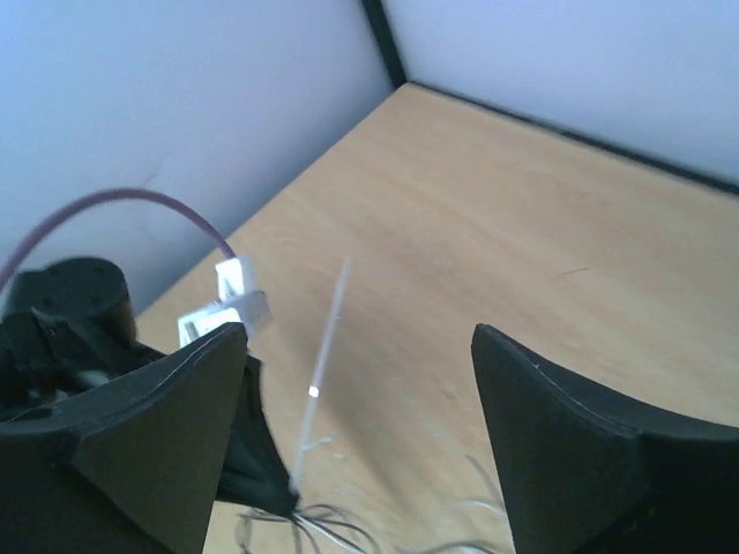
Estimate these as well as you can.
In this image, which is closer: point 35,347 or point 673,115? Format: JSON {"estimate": "point 35,347"}
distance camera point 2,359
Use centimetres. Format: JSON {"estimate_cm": 29.4}
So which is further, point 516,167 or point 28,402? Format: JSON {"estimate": "point 516,167"}
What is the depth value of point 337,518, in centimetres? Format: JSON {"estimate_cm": 45.1}
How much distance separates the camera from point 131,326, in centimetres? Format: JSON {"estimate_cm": 32.0}
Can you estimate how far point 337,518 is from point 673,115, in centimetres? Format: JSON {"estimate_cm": 56.9}
